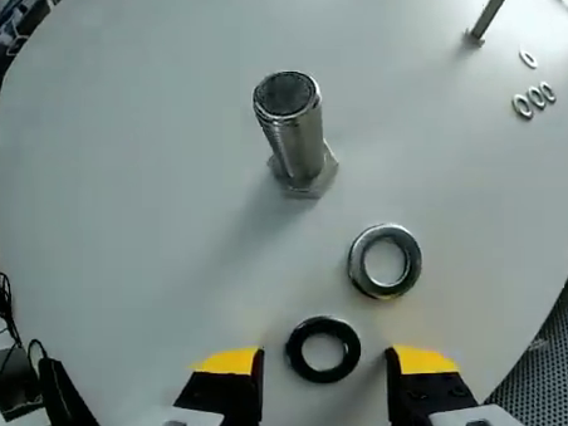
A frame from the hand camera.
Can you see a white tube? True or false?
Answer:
false
For a two-finger grasp, how wide is the threaded stud at <290, 133> in m? (Use "missing" if it's out of view.)
Answer:
0.018 m
Where in the image do you see the black washer, and how far from the camera (in m)? (Use "missing" if it's out of view.)
Answer:
<323, 349>, 0.124 m
Where in the image can you see a round white table? (Use "missing" if it's out of view.)
Answer:
<128, 165>
Where in the image can you see a shiny metal washer? (Use "missing" if it's out of view.)
Answer:
<385, 260>
